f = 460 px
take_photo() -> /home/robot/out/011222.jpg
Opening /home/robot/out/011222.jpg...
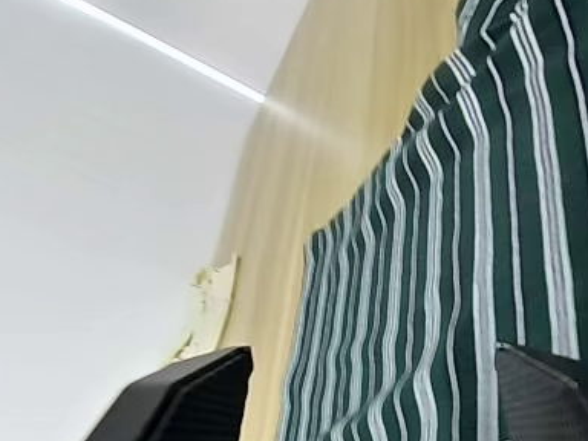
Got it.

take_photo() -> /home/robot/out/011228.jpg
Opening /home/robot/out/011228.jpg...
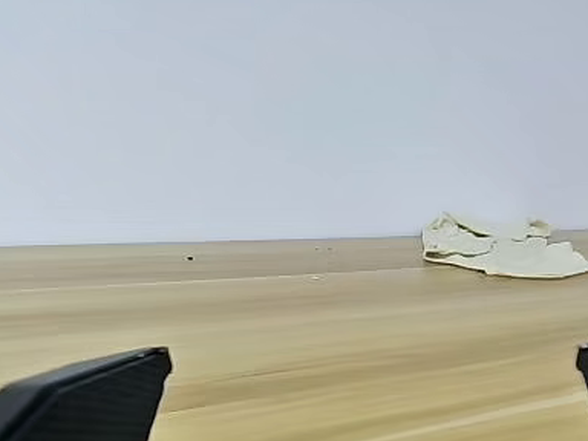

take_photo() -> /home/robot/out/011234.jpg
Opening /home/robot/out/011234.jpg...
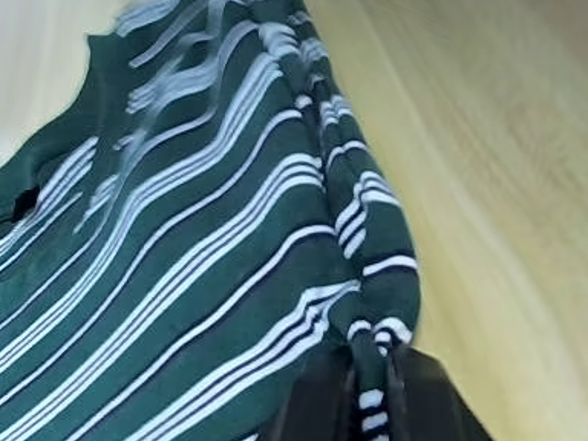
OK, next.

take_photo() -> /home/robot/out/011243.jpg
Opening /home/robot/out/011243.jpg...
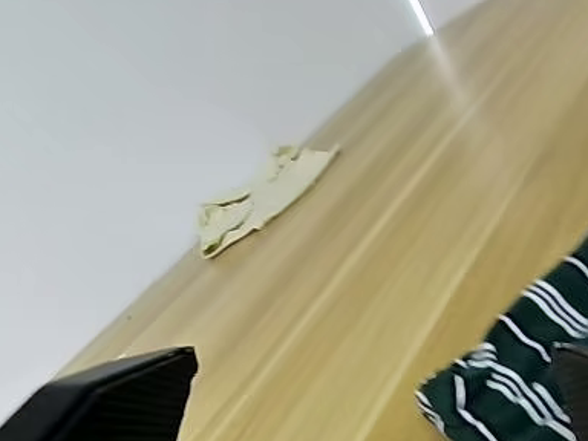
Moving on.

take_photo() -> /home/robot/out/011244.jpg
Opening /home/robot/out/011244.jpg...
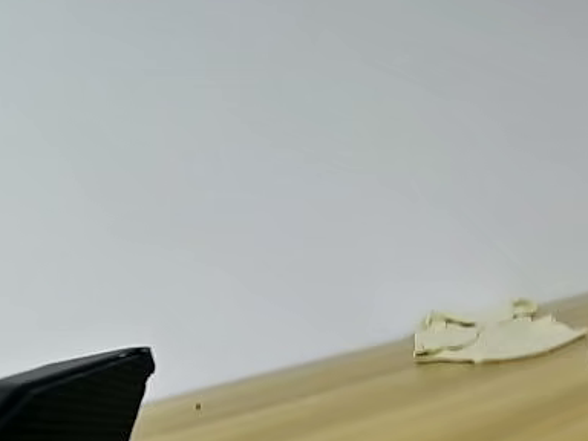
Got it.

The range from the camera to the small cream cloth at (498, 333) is 0.61 metres.
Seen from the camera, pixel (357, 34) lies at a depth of 0.70 metres.
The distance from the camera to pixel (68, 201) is 0.61 metres.
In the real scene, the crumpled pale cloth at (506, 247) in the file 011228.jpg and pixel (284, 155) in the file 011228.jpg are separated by 0.32 metres, point to point.
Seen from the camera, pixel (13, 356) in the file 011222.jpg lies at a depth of 0.66 metres.
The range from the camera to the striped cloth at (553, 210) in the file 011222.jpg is 0.16 metres.
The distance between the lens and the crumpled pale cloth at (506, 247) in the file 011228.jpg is 0.61 metres.
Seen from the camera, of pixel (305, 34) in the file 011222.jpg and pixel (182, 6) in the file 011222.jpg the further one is pixel (182, 6) in the file 011222.jpg.
